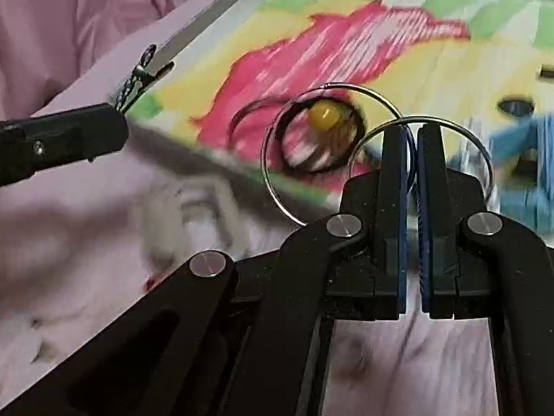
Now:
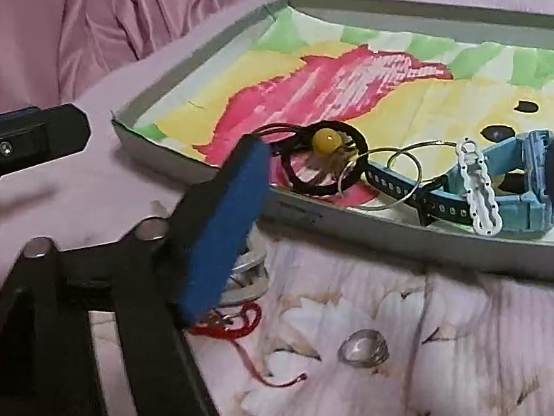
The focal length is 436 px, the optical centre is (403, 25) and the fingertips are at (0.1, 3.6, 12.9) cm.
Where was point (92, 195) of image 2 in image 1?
[89, 177]
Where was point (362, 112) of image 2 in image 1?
[369, 78]
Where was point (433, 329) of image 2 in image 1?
[420, 341]
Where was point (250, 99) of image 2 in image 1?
[253, 65]
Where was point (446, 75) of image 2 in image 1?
[464, 34]
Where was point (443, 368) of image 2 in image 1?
[426, 386]
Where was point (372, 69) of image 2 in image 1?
[384, 27]
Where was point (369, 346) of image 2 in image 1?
[350, 355]
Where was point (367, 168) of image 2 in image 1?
[364, 149]
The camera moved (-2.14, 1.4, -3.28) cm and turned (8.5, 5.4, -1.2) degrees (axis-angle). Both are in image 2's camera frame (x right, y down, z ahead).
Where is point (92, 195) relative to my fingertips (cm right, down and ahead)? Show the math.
Same point in image 1: (89, 177)
Lens distortion: too large to triangulate
Estimated depth ≈ 21.9 cm
Right of the camera ≈ -20.7 cm
Down from the camera ≈ 11.3 cm
Offset = (right, down, depth) - fingertips = (-20.7, 11.3, 21.9) - (0.1, 3.6, 12.9) = (-20.8, 7.7, 9.0) cm
Between the fingers? no
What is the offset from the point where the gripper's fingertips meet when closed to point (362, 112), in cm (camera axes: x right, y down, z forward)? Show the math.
Same point in image 1: (369, 78)
Lens distortion: small
Without the rotation = (369, 78) rotated by (-8.5, -5.4, 1.2) degrees = (324, 145)
Shift in x = 324 - 362 = -38 px
Pixels from centre = 324 - 403 = -79 px
Depth = (focal length * move right - pixels from centre * move ahead) / shift = (436 * (-2.14) - (-79) * (-3.28)) / (-38) = (-933.04 - 259.12) / (-38) = -1192.16 / (-38) = 31.4 cm
Right of the camera = (x - centre x) * depth / focal length = (362 - 403) * 31.4 / 436 = -3.0 cm
Down from the camera = (y - centre y) * depth / focal length = (112 - 25) * 31.4 / 436 = 6.3 cm
Offset = (right, down, depth) - fingertips = (-3.0, 6.3, 31.4) - (0.1, 3.6, 12.9) = (-3.1, 2.7, 18.5) cm
Between the fingers? no
